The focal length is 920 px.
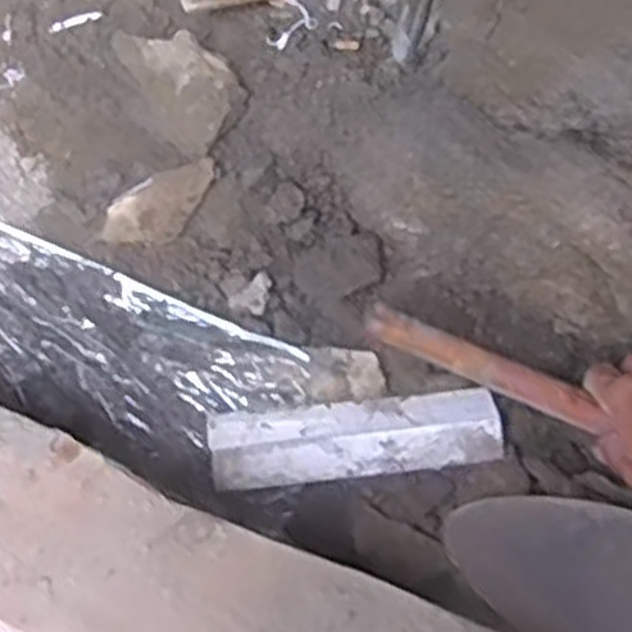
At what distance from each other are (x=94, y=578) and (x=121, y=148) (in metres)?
0.367

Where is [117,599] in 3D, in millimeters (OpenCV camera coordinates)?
(-117, 162, 561)

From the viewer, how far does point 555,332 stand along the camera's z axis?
0.773 meters

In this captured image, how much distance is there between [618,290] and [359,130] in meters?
0.234

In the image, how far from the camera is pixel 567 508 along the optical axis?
0.644 m

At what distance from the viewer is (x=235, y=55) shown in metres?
0.797

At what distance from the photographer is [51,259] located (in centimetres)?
75.7

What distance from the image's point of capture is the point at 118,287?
76.3 cm

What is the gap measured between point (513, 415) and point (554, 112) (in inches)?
9.46

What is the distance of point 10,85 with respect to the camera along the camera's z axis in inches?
30.74

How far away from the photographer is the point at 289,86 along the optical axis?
2.573ft

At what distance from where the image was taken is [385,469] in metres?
0.715

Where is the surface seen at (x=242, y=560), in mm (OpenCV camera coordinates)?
(-46, 141, 576)

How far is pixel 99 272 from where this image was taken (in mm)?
763

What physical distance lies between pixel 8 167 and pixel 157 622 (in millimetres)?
407

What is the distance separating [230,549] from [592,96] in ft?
1.151

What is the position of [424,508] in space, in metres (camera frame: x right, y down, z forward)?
(0.075, 0.133, 0.710)
